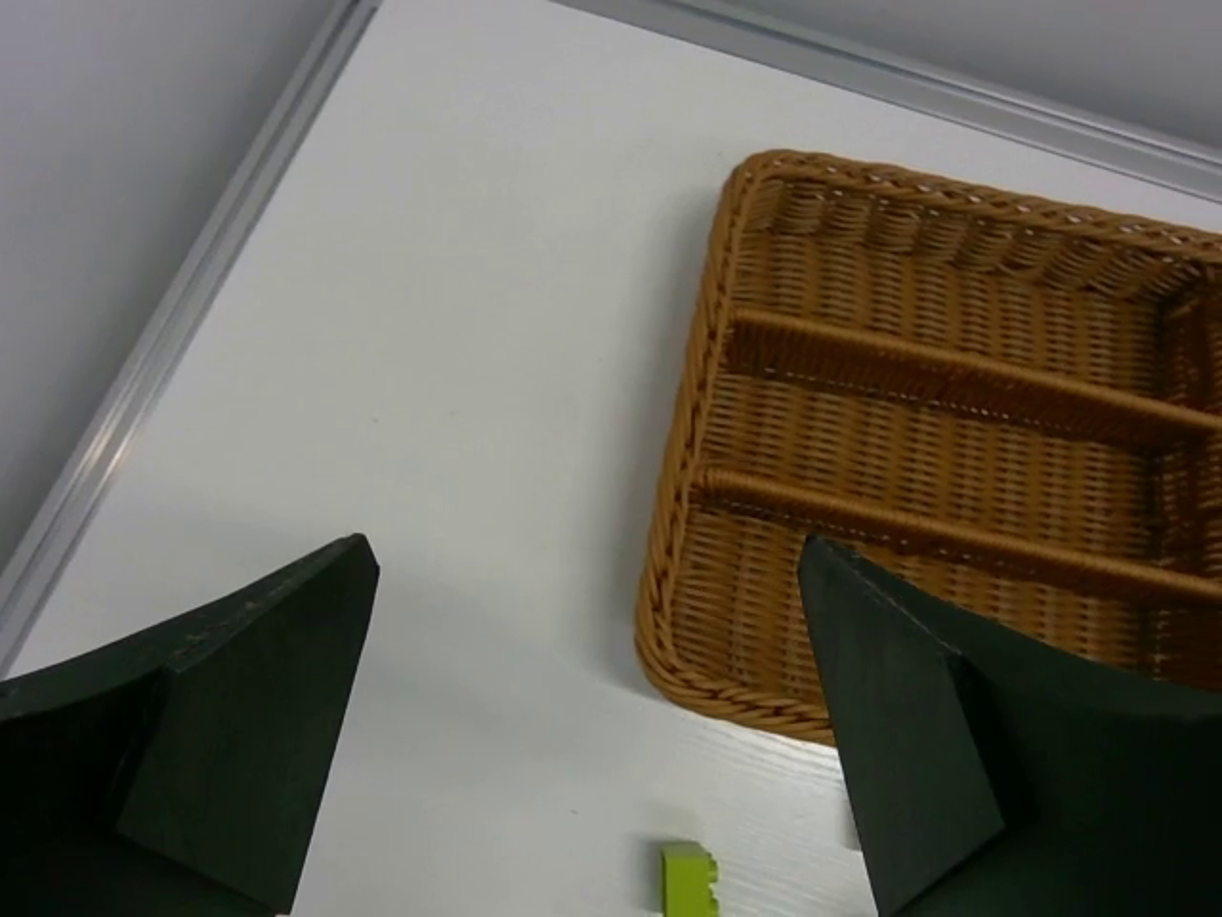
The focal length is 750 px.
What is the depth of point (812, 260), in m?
0.442
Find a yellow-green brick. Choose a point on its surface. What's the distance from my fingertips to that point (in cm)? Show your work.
Where the fingertips would meet: at (584, 552), depth ≈ 14.9 cm
Yellow-green brick: at (688, 881), depth ≈ 33.2 cm
Ahead = object depth − fingertip depth = 33.2 − 14.9 = 18.3 cm
Right of the fingertips ≈ 3.8 cm
Down from the fingertips ≈ 17.0 cm
Total distance = √(ahead² + right² + down²) = √(18.3² + 3.8² + 17.0²) = 25.3 cm
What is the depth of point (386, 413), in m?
0.420
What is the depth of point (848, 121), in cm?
47.6
